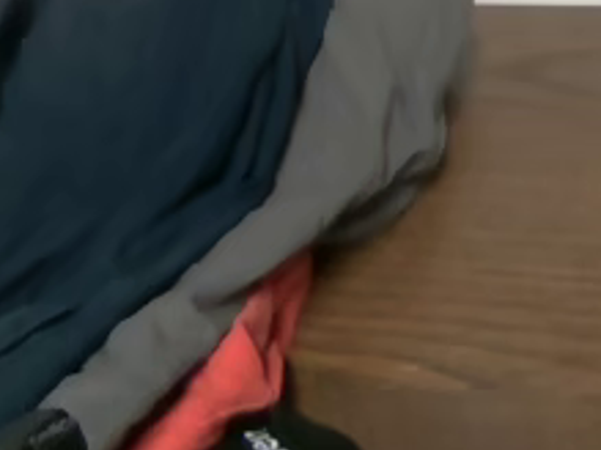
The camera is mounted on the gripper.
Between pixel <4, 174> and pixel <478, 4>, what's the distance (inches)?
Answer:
About 13.1 in.
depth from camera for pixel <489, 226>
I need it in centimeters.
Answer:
About 40.0 cm.
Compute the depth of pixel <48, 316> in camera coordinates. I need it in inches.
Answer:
About 12.2 in.
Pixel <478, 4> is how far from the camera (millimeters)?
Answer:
About 600 mm.
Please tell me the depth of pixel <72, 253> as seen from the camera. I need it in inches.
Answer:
About 13.7 in.
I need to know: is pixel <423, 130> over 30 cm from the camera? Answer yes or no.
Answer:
Yes.
